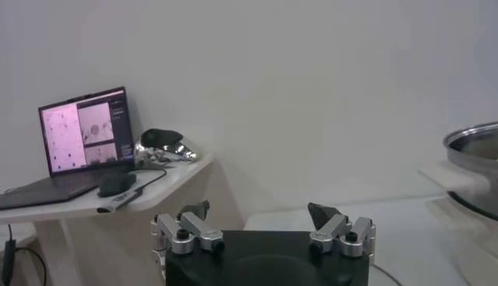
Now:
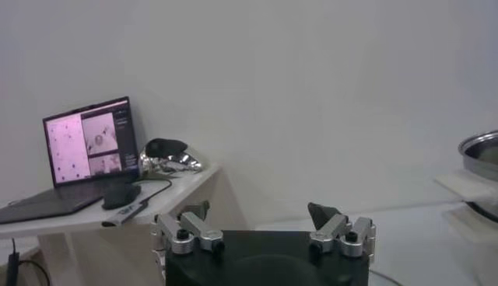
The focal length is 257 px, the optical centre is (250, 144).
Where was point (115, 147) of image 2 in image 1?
[111, 137]
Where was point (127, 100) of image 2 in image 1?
[123, 90]
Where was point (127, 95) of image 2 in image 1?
[123, 85]
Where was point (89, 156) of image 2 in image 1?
[85, 146]
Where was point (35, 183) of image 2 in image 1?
[31, 172]
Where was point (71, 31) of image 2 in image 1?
[67, 19]
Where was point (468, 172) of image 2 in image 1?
[450, 164]
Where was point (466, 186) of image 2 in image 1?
[447, 176]
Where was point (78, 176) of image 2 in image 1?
[74, 165]
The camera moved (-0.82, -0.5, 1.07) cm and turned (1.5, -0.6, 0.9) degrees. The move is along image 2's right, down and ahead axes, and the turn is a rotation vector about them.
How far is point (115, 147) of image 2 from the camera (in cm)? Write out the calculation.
Same point in image 1: (111, 137)
Lens distortion: small
With the camera's turn undone = (111, 137) rotated by (-1.5, 0.6, -0.9) degrees = (114, 146)
Parallax in x = 114 − 115 = -1 px, too small to triangulate
Depth ≈ 81.7 cm
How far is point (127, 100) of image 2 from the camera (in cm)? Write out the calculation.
Same point in image 1: (123, 90)
Lens distortion: small
With the camera's turn undone = (123, 90) rotated by (-1.5, 0.6, -0.9) degrees = (126, 99)
Parallax in x = 126 − 127 = -1 px, too small to triangulate
Depth ≈ 80.2 cm
